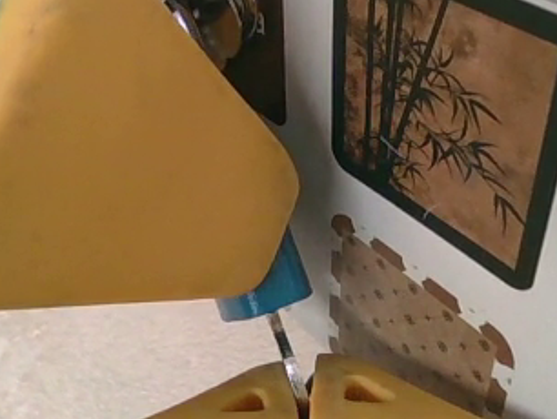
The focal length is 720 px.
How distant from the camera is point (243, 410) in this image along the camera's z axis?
0.081m

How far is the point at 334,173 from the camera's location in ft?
0.288

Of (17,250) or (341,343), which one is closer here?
(17,250)

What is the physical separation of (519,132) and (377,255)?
3.2cm

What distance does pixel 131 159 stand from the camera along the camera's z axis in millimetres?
65

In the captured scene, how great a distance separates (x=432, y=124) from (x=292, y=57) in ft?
0.071

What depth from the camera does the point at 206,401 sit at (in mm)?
83

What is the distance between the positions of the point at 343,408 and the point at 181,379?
13.5cm

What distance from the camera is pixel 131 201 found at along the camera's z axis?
67mm

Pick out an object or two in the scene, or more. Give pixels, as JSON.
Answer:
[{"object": "key", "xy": [290, 357]}]

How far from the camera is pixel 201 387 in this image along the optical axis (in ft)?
0.672

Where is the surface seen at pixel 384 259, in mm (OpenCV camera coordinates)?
(13, 6, 87)

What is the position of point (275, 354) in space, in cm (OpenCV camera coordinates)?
(-0.1, 3.9, 20.1)

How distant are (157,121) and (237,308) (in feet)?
0.099

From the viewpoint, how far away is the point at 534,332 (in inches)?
2.77

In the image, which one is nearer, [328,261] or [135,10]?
[135,10]

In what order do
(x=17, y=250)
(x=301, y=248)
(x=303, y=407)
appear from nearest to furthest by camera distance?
(x=17, y=250), (x=303, y=407), (x=301, y=248)

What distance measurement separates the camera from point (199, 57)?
6.8 centimetres
